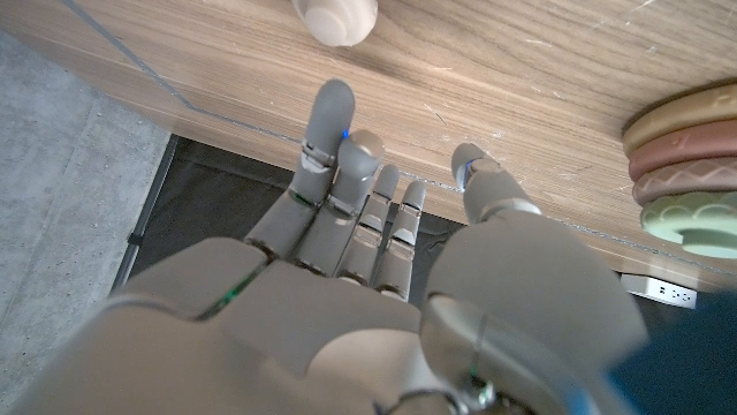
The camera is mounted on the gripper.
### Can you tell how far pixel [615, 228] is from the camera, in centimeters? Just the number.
40.8

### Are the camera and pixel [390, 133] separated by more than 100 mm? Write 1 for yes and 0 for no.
1

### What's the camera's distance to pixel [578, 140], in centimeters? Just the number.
22.4

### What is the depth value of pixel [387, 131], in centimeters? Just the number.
31.3

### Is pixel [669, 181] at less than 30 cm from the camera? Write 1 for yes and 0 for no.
1

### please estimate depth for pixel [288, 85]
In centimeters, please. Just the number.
27.6

